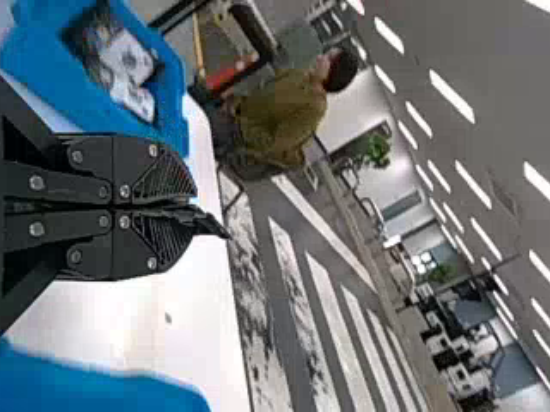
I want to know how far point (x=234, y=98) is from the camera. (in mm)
That's 1939 millimeters.
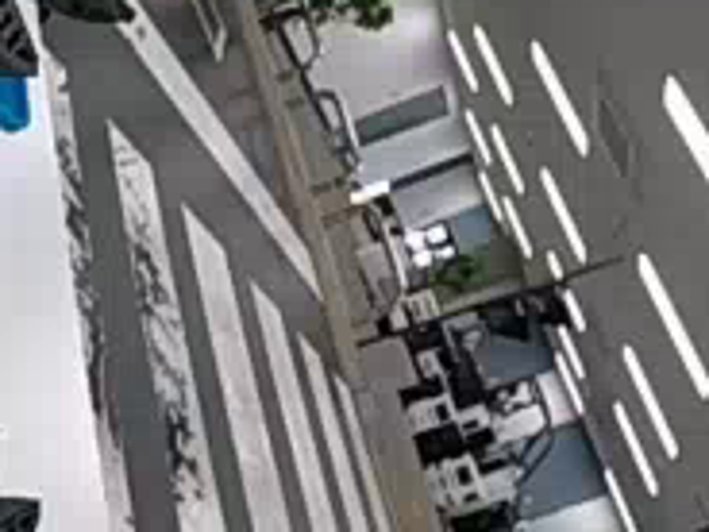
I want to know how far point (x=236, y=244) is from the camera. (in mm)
That's 4899 millimeters.
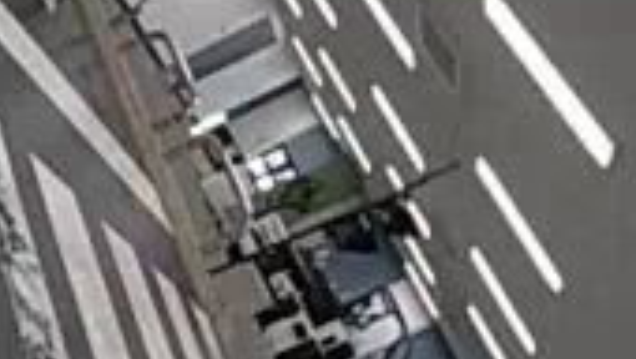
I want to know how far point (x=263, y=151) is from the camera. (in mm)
That's 7834 millimeters.
